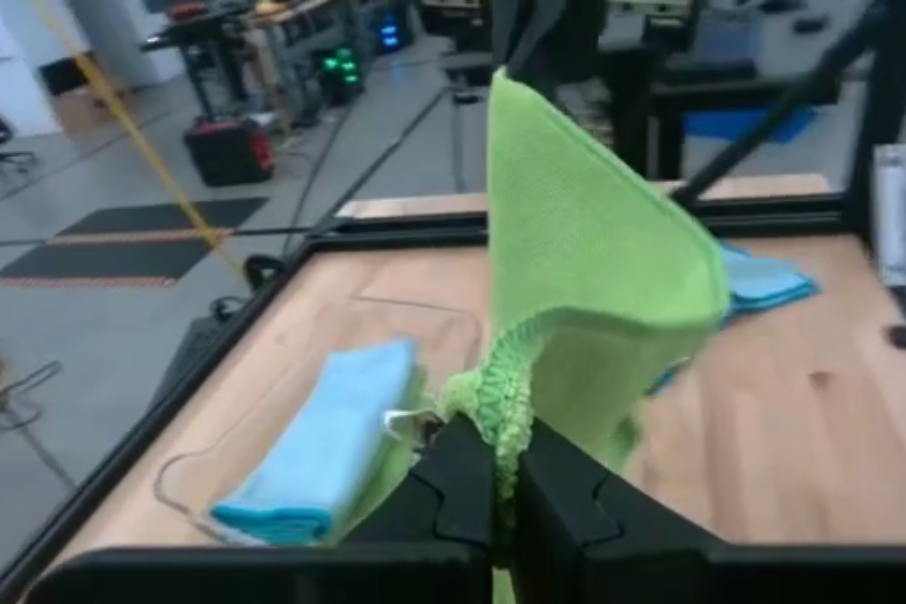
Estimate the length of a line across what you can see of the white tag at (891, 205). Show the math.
True span: about 14.5 cm
Opposite edges: (889, 146), (895, 285)
Apparent span = sqrt((895 - 889)^2 + (285 - 146)^2) = 139 px
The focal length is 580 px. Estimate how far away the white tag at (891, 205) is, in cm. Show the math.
Distance = focal length * true span / apparent span = 580 * 14.5 / 139 = 60.5 cm
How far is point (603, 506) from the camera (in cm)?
6.6
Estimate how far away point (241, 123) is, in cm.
351.3
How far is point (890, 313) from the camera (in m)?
0.56
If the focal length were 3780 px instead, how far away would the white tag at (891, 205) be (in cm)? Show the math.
Distance = focal length * true span / apparent span = 3780 * 14.5 / 139 = 394.3 cm
